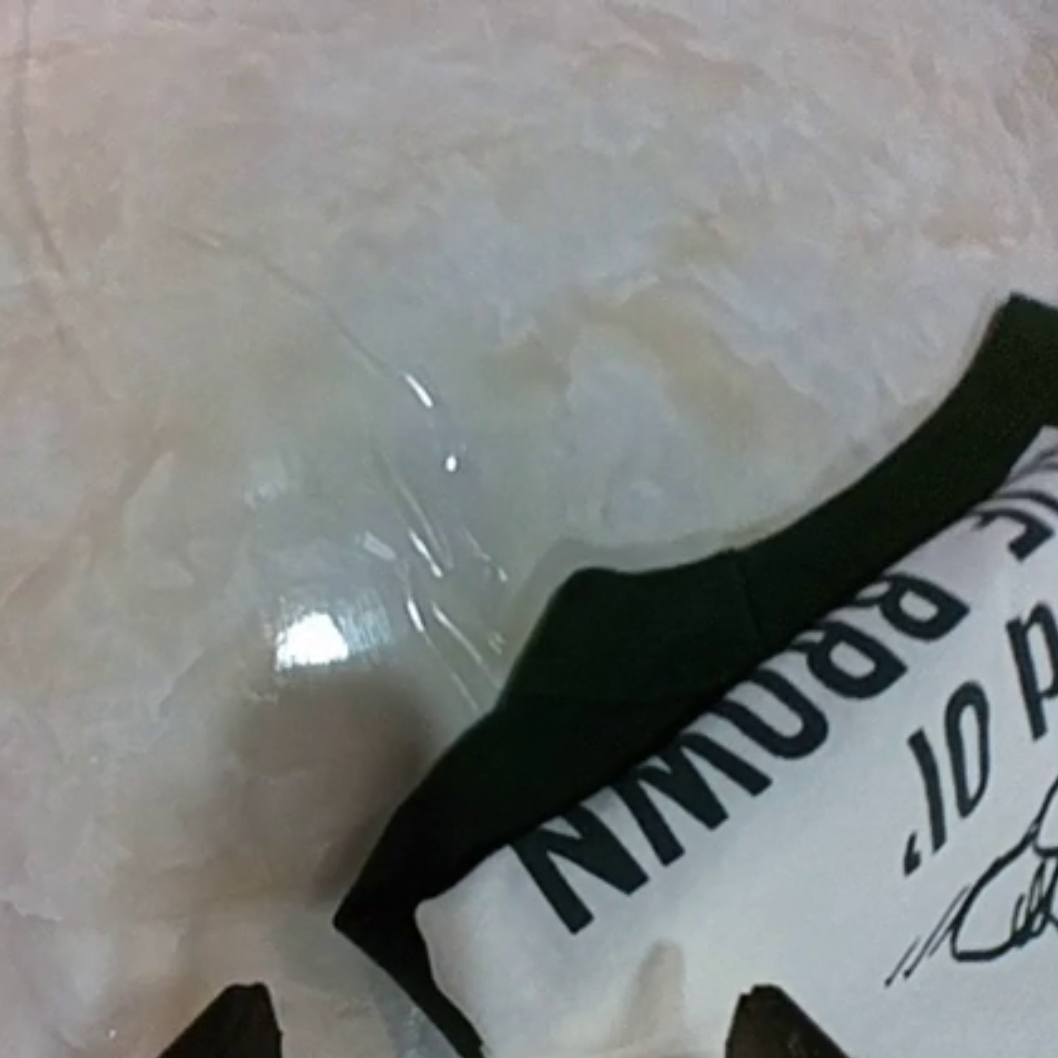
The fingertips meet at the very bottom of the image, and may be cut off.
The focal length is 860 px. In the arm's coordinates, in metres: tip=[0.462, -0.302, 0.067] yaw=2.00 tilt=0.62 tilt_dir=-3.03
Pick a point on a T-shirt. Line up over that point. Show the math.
T-shirt: at (633, 653)
Going straight down, the gripper lands at: (459, 966)
Error right in the image ≈ 0.035 m
Error up in the image ≈ 0.051 m
Image right, in the arm's axes = (cos(yaw), sin(yaw)) = (cos(2.00), sin(2.00)) = (-0.416, 0.909)
Image up, in the arm's axes = (-sin(yaw), cos(yaw)) = (-0.909, -0.416)
Move = error right · image right + error up · image up = 0.035 · (-0.416, 0.909) + 0.051 · (-0.909, -0.416) = (-0.061, 0.011) m
Goal = tip + move = (0.462, -0.302) + (-0.061, 0.011) = (0.401, -0.291) m
Distance to move = √((-0.061)² + 0.011²) = 0.062 m
Lined up before the move (within 0.02 m)? 0.062 ≥ 0.02, so no
